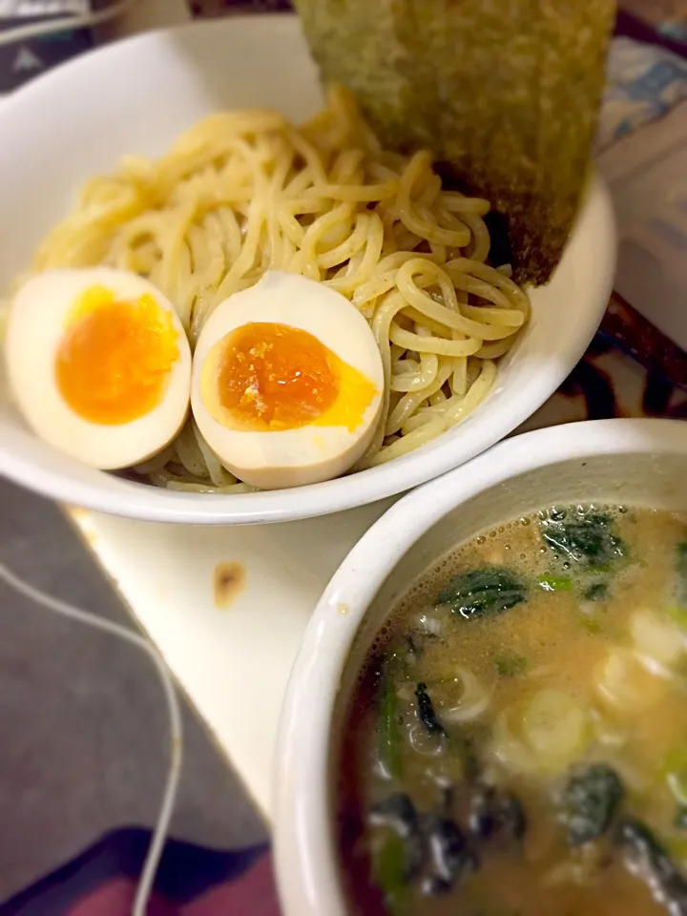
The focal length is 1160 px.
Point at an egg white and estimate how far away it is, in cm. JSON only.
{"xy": [309, 439], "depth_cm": 28.0}
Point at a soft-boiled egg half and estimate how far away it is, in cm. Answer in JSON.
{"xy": [286, 382], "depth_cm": 28.6}
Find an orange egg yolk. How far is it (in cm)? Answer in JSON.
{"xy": [281, 381], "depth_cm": 28.6}
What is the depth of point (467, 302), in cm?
31.8
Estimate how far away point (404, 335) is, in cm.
31.0
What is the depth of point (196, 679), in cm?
27.2
